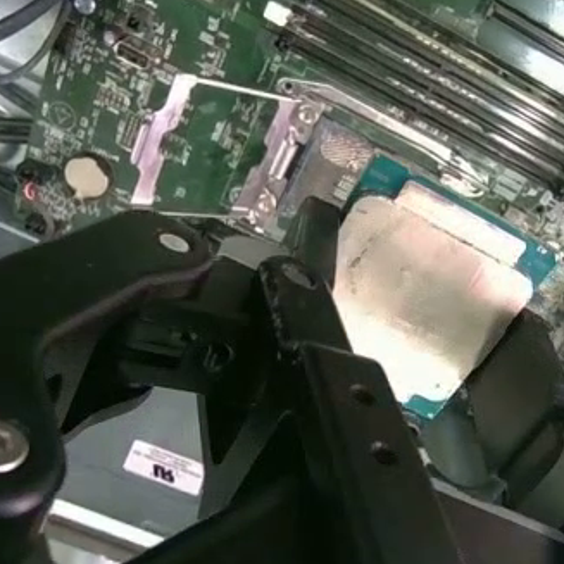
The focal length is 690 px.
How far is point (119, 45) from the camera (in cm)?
27.6
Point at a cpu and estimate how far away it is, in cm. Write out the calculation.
Pixel: (426, 300)
Edge pixels: (345, 219), (496, 343)
Apparent size = √((496 - 345)² + (343 - 219)²) = 195 px
Real size ≈ 4.4 cm
Distance = focal length × real size / apparent size = 690 × 4.4 / 195 = 15.6 cm
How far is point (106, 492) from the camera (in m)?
0.241
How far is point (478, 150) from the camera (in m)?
0.304
